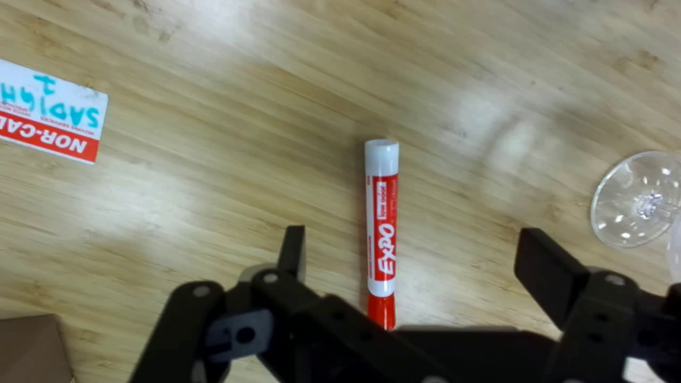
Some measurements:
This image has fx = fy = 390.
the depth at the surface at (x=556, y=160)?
23.6 centimetres
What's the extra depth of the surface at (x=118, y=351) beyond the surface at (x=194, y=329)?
15.0 centimetres
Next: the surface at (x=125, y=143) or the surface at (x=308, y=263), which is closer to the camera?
the surface at (x=125, y=143)
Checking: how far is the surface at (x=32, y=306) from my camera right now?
22.5 centimetres
